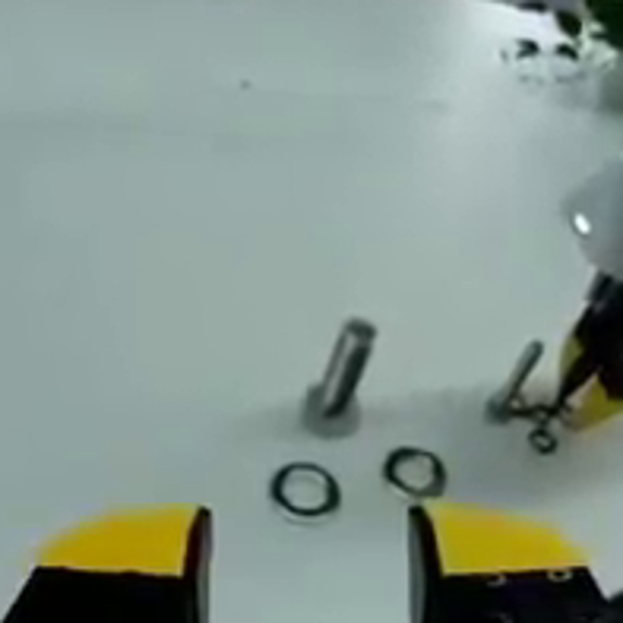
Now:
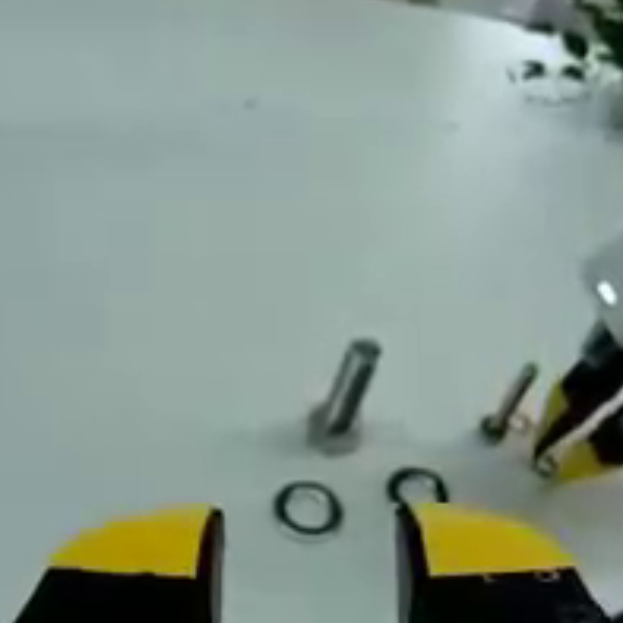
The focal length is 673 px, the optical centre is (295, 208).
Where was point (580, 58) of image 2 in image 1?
[573, 37]
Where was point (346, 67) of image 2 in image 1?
[338, 49]
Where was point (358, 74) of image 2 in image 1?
[351, 56]
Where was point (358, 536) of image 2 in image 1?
[356, 516]
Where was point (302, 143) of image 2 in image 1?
[294, 126]
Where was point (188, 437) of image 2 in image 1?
[184, 421]
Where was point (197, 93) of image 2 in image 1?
[189, 77]
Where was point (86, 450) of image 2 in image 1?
[83, 436]
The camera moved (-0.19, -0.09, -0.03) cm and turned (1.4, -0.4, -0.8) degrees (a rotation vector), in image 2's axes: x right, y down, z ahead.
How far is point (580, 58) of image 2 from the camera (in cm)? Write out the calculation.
Same point in image 1: (573, 37)
Lens distortion: too large to triangulate
Depth ≈ 97.6 cm
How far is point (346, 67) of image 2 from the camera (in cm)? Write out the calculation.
Same point in image 1: (338, 49)
Lens distortion: small
Without the rotation = (338, 49) rotated by (-1.4, 0.4, 0.8) degrees = (345, 67)
Shift in x = 345 - 346 = -1 px, too small to triangulate
Depth ≈ 89.2 cm
